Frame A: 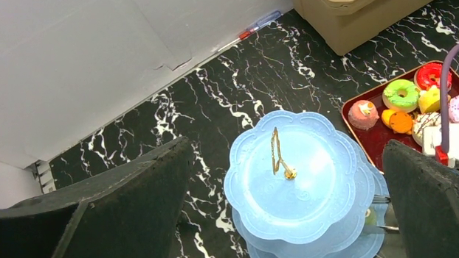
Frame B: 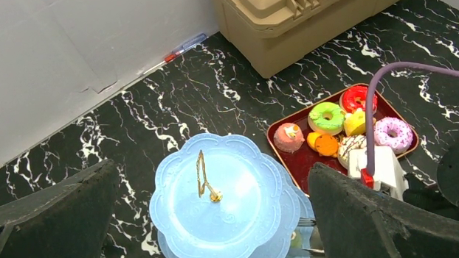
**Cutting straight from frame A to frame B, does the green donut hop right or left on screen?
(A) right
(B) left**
(B)

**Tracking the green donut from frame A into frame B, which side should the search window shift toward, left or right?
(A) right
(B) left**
(B)

